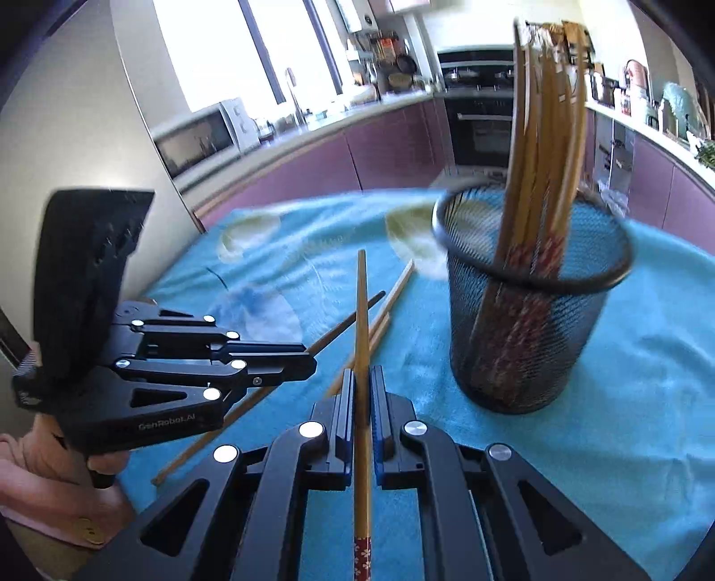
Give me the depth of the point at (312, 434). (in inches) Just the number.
2.9
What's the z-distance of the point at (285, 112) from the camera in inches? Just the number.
47.1
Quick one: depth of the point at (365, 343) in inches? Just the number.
5.4
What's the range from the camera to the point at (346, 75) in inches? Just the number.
64.3
